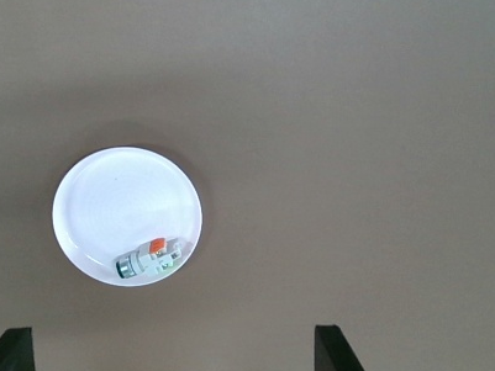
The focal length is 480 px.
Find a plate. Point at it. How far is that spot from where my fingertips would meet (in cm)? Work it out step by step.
Where the fingertips would meet: at (173, 335), depth ≈ 16.4 cm
Plate: at (124, 197), depth ≈ 60.1 cm
Forward = object depth - fingertip depth = 60.1 - 16.4 = 43.7 cm
Right of the fingertips ≈ -9.1 cm
Down from the fingertips ≈ -1.5 cm
Straight-line distance = sqrt(forward^2 + right^2 + down^2) = sqrt(43.7^2 + (-9.1)^2 + (-1.5)^2) = 44.7 cm
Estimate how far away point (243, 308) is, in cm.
65.0
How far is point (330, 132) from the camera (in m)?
0.592
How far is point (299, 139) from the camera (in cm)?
59.3
